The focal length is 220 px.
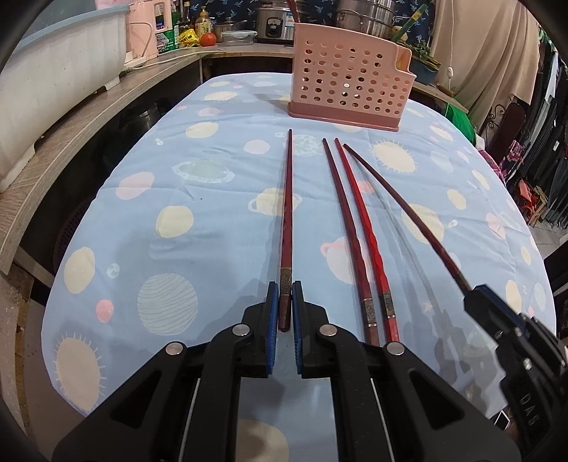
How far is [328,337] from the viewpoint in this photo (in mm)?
73

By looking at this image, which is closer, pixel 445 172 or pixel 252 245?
pixel 252 245

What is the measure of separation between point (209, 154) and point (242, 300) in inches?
6.59

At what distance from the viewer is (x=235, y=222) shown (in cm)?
17.4

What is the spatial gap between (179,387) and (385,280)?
14.6 cm

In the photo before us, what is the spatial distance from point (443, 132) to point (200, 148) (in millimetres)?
487

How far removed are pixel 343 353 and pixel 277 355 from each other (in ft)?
0.224

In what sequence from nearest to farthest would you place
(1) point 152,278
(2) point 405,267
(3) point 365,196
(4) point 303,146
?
(1) point 152,278 → (2) point 405,267 → (3) point 365,196 → (4) point 303,146

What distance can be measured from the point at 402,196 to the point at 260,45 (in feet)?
3.006

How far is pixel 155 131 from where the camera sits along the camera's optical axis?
0.847 ft

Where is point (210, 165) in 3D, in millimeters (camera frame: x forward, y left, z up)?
(214, 78, 69)

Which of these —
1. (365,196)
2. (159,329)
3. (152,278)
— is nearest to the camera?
(159,329)

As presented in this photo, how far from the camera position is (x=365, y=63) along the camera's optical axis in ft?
0.708

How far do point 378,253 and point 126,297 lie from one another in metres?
0.198

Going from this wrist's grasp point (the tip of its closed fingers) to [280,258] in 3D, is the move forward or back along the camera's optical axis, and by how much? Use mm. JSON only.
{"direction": "forward", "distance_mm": 27}

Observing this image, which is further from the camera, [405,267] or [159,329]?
[405,267]

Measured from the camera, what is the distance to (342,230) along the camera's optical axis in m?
0.176

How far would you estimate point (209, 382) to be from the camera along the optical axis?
5.1 cm

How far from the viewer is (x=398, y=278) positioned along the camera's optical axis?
153 mm

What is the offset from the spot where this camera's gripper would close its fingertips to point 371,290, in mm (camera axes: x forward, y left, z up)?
(15, -64, -9)

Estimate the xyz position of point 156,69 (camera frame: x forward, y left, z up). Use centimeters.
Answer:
(30.9, 27.4, 34.2)

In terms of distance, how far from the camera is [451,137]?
1.140 ft

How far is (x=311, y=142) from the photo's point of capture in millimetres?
251

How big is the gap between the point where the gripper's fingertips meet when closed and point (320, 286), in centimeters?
3.0

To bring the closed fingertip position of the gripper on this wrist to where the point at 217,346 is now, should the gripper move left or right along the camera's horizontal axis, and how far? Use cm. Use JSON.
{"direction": "left", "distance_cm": 2.4}

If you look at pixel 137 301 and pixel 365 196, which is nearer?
pixel 137 301

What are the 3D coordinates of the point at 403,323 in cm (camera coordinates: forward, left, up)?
(13.1, -8.6, -6.7)
